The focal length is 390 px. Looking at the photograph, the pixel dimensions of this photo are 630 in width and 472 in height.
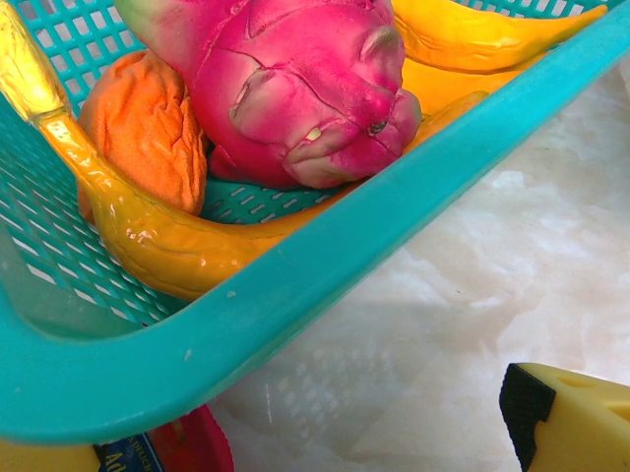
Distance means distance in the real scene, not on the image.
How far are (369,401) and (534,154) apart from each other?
0.592ft

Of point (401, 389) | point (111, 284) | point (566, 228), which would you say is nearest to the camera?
point (111, 284)

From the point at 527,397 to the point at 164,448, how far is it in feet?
0.320

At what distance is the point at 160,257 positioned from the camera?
0.433 feet

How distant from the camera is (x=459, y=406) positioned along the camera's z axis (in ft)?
0.479

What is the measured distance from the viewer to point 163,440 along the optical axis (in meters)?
0.113

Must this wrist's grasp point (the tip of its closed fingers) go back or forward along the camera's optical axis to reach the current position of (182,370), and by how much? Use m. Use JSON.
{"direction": "back", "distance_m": 0.041}

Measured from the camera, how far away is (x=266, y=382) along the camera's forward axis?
154 millimetres

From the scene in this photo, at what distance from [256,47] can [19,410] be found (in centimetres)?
13.3

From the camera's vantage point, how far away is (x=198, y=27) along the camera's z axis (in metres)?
0.155

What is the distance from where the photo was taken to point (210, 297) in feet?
0.195

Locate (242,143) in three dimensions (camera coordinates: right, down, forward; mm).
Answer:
(-27, -40, 159)

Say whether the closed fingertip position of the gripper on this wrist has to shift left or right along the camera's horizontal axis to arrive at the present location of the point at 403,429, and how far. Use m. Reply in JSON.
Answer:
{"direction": "right", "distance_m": 0.034}

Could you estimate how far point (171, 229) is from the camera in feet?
0.439

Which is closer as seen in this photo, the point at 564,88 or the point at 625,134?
the point at 564,88

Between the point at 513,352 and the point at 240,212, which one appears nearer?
the point at 513,352

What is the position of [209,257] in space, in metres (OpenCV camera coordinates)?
(-0.035, 0.006, 0.136)

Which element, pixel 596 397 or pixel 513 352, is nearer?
pixel 596 397

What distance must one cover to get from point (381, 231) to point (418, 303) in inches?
4.63

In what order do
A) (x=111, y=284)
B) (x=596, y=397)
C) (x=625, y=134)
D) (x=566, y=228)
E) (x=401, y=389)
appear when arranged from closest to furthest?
(x=596, y=397) < (x=111, y=284) < (x=401, y=389) < (x=566, y=228) < (x=625, y=134)

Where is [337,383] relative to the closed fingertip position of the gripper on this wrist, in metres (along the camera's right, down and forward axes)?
(0.011, 0.023, 0.059)

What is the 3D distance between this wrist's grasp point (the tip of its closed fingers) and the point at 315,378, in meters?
0.065

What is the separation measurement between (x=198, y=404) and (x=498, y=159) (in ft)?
0.235

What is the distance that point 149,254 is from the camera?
13.1cm

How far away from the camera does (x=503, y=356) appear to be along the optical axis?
0.516 ft

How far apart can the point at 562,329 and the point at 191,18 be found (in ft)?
0.663

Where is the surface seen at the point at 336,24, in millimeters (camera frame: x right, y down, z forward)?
(10, -78, 139)
